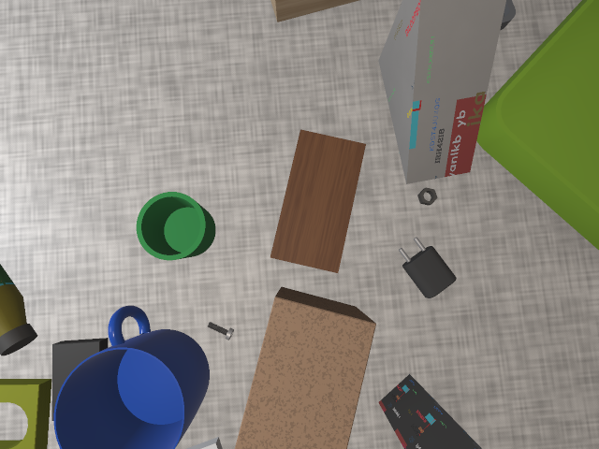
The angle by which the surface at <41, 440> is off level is 90°.
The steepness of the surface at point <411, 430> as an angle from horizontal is 90°.
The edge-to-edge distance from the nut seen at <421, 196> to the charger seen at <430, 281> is 3.7 centimetres.
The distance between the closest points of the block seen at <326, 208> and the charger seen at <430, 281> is 5.8 centimetres.
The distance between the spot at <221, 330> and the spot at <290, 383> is 11.6 centimetres.
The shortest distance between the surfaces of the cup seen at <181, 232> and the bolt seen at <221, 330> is 6.7 centimetres.
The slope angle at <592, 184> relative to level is 0°.
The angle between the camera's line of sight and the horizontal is 84°.
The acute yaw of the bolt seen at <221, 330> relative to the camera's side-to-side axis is 24°.
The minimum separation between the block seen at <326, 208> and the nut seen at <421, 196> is 6.9 centimetres.
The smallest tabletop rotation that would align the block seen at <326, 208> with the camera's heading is 12°.
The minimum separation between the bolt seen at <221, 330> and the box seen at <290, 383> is 3.5 centimetres.
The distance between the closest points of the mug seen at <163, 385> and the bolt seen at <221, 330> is 1.9 centimetres.
